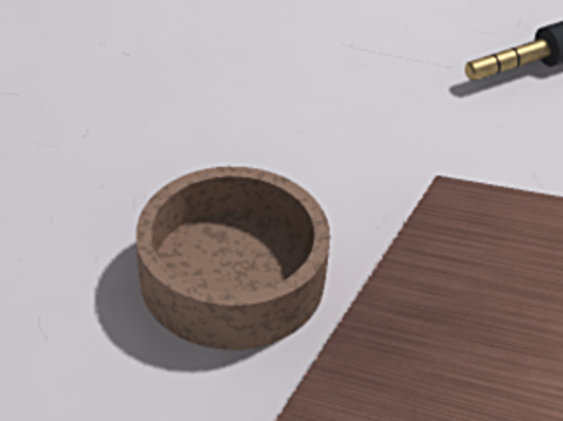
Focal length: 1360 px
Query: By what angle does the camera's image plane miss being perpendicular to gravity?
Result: approximately 46 degrees
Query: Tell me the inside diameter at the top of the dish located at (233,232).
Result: approximately 4.3 cm
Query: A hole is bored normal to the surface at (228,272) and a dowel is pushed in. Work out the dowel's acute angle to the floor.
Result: approximately 90 degrees
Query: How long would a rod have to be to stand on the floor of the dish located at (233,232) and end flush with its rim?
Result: approximately 1.4 cm
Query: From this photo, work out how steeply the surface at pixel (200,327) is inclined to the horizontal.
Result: approximately 88 degrees
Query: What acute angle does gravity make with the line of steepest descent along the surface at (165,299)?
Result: approximately 1 degree
